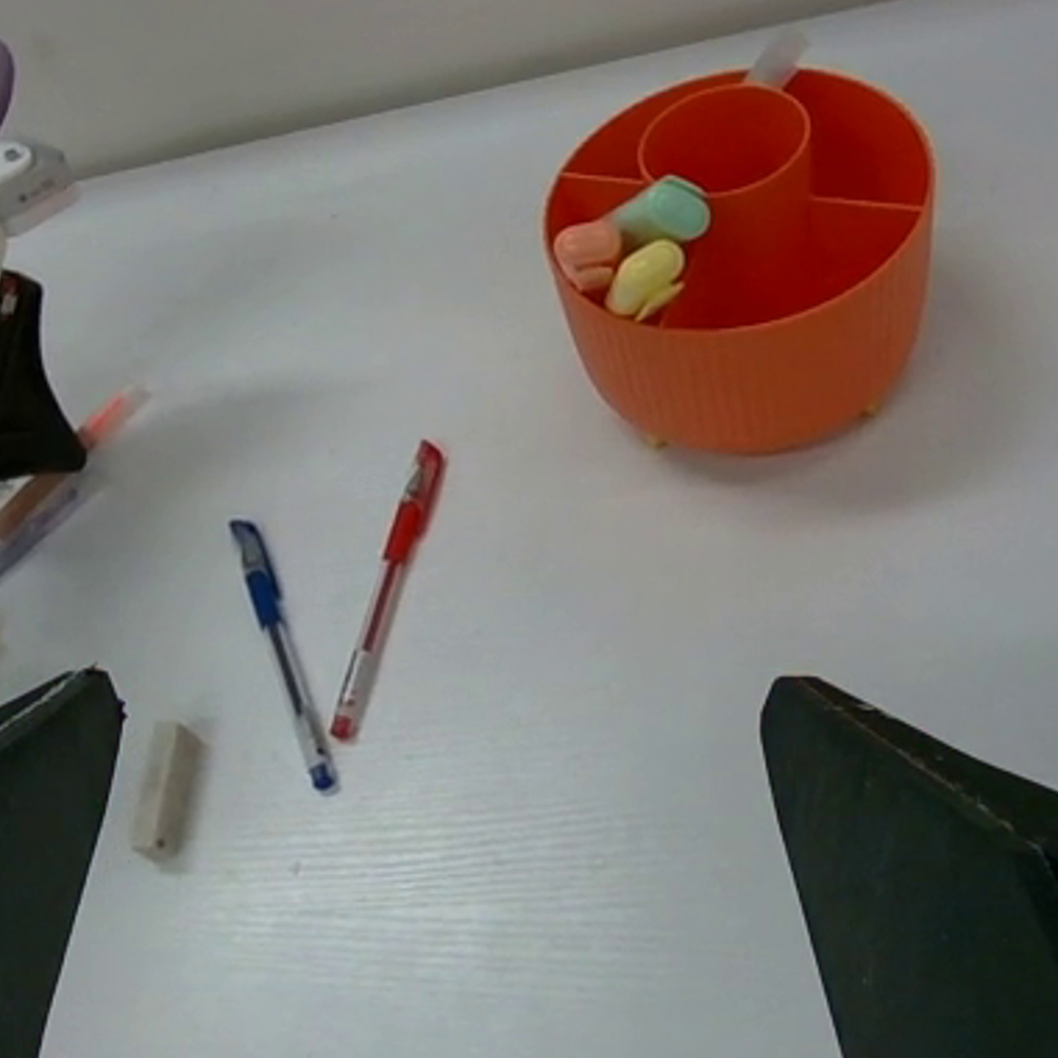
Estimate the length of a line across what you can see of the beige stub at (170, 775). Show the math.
Real size: about 5.6 cm
Edges: (153, 860), (181, 723)
Size in the image = sqrt((181 - 153)^2 + (860 - 723)^2) = 140 px
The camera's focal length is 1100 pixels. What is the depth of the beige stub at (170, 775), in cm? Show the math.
Distance = focal length * real size / size in the image = 1100 * 5.6 / 140 = 44.0 cm
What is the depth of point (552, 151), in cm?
61.3
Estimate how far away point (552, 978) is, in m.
0.376
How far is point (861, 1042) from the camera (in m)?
0.115
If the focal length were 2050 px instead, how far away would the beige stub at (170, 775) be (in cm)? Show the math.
Distance = focal length * real size / size in the image = 2050 * 5.6 / 140 = 82.0 cm
